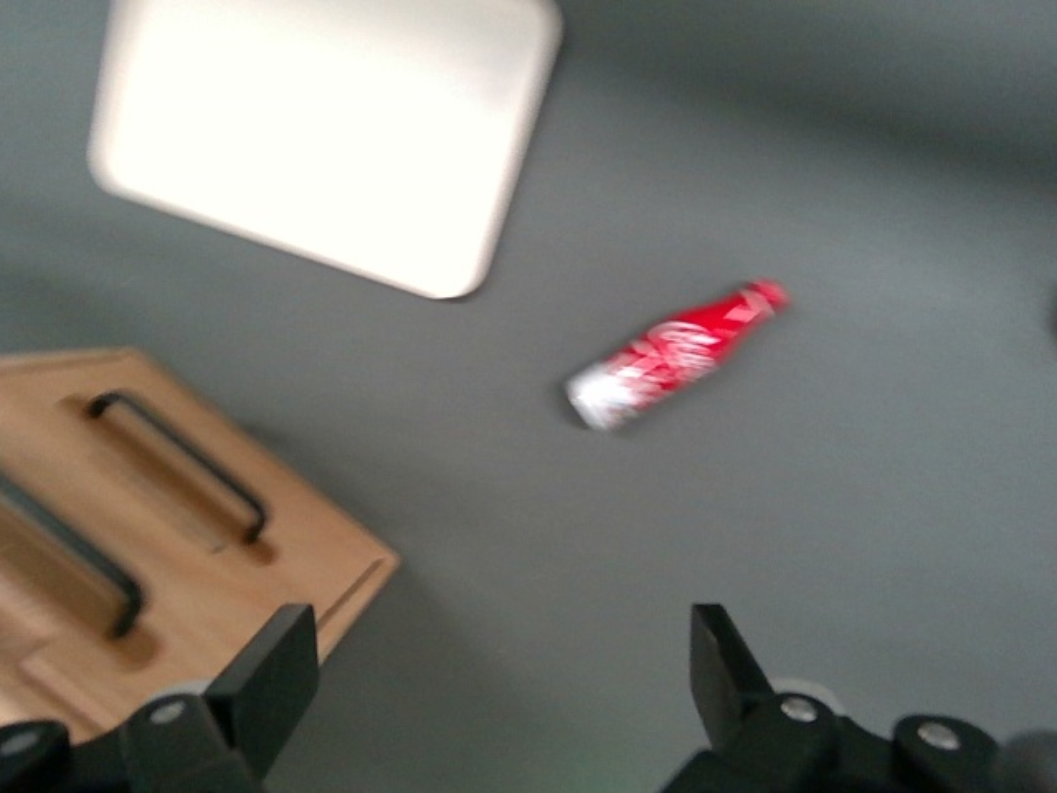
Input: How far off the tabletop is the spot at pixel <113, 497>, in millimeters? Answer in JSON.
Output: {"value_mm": 188}
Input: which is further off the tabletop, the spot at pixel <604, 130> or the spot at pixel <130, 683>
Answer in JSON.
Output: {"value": "spot at pixel <130, 683>"}
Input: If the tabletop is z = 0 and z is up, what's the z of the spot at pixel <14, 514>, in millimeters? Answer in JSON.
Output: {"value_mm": 263}
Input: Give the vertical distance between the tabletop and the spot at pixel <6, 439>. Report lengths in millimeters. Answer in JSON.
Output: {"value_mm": 208}
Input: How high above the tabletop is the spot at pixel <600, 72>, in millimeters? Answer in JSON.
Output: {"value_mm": 0}
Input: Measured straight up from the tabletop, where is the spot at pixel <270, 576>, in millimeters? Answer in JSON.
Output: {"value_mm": 147}
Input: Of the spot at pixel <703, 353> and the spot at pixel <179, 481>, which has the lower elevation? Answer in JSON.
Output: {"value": "spot at pixel <703, 353>"}
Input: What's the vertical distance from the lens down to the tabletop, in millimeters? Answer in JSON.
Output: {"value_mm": 585}
